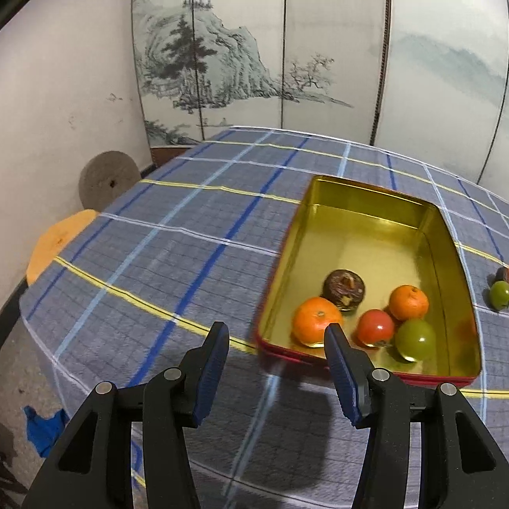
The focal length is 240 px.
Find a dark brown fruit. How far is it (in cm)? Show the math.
Location: (343, 289)
Opposite edges: (325, 278), (362, 300)
Span in pixels = √((362 − 325)² + (300 − 278)²) = 43 px
Real span ≈ 3.9 cm
Distance = focal length × real span / span in pixels = 240 × 3.9 / 43 = 21.8 cm
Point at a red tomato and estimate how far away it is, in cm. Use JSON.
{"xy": [375, 326], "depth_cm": 17.3}
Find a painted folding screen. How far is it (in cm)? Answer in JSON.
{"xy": [352, 71], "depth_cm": 66.2}
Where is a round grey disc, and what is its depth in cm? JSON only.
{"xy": [110, 180], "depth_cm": 118.6}
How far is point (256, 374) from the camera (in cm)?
17.4
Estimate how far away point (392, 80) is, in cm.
59.4
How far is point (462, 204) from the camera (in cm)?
37.2
